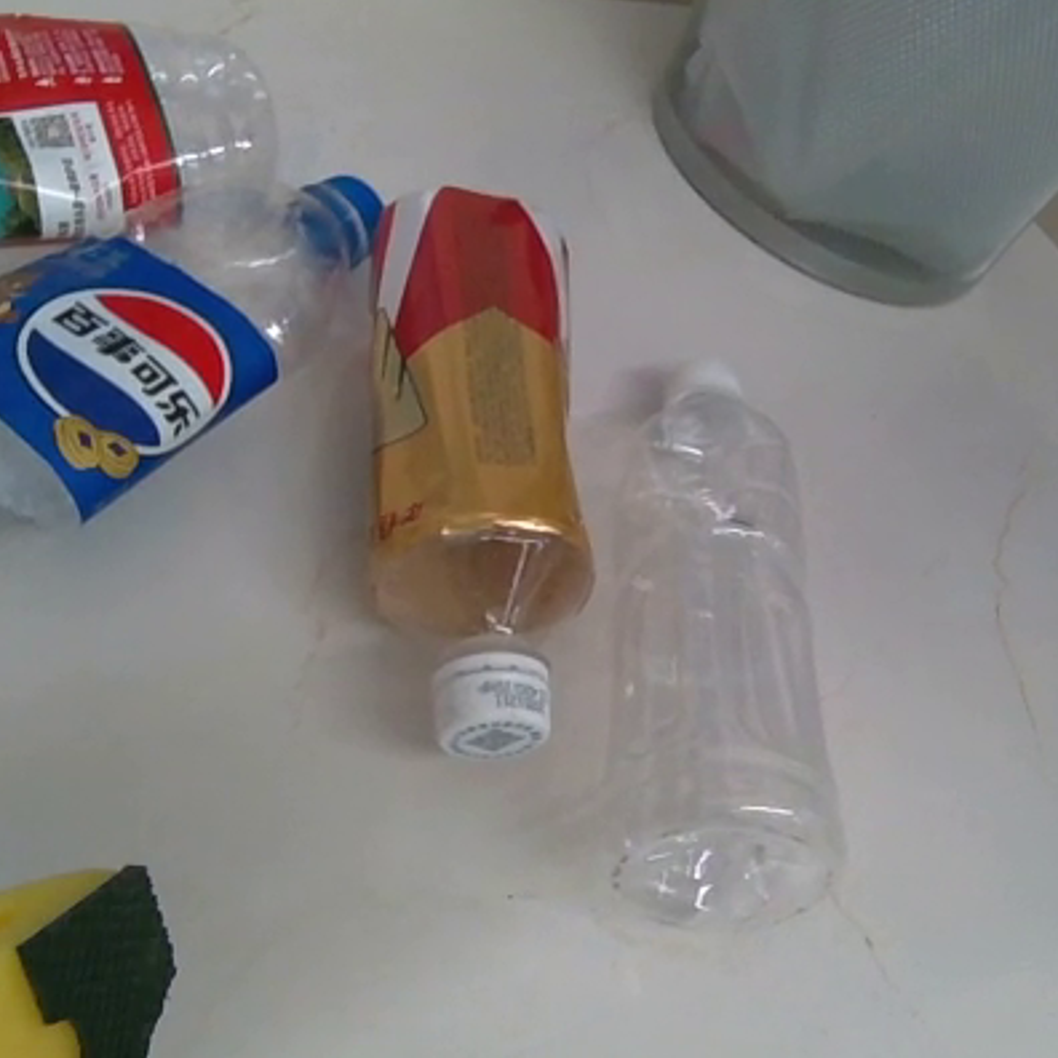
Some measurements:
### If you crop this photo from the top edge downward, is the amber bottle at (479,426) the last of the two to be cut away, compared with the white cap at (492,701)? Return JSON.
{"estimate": "no"}

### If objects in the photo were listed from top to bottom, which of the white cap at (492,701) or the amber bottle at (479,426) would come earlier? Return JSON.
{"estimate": "the amber bottle"}

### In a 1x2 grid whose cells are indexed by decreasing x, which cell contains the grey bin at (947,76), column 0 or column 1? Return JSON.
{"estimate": "column 0"}

